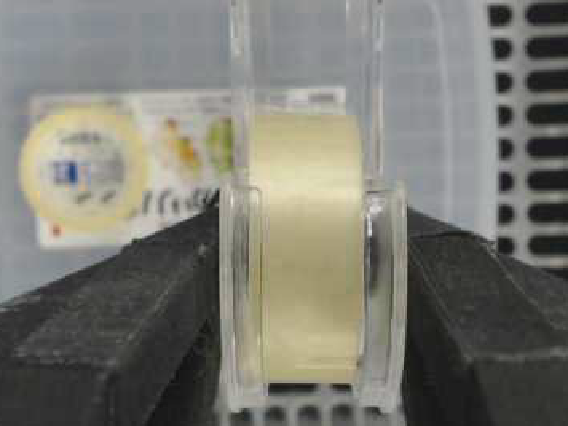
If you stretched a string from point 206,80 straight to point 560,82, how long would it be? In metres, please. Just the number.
0.172
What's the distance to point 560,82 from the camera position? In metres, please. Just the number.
0.439
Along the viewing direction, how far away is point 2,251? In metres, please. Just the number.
0.356
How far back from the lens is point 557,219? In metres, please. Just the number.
0.446
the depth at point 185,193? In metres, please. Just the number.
0.357
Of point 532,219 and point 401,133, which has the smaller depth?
point 401,133
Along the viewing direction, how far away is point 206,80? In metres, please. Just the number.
0.353
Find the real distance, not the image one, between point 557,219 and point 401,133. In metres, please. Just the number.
0.125
